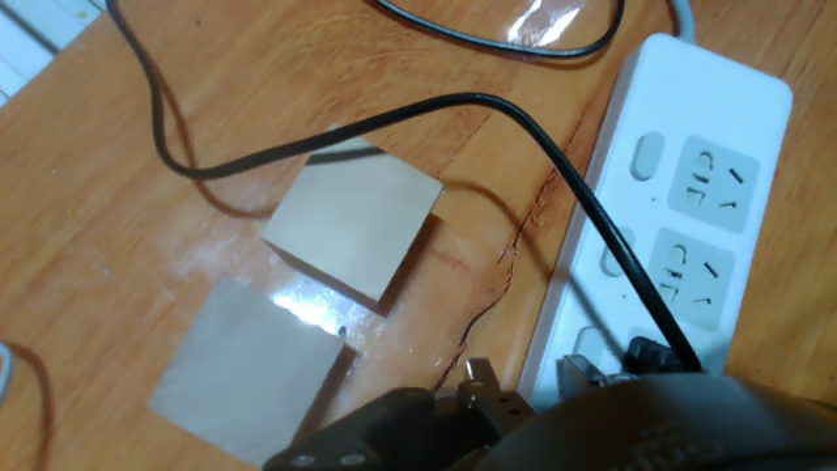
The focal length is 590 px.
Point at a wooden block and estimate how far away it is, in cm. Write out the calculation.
Position in the image: (353, 211)
Endpoints: (318, 271), (386, 153)
Span in the image = √((386 − 318)² + (271 − 153)²) = 136 px
Physical span ≈ 5.3 cm
Depth = focal length × physical span ÷ span in the image = 590 × 5.3 ÷ 136 = 23.0 cm
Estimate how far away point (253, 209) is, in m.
0.268
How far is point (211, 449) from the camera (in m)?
0.238
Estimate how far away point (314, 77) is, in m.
0.290
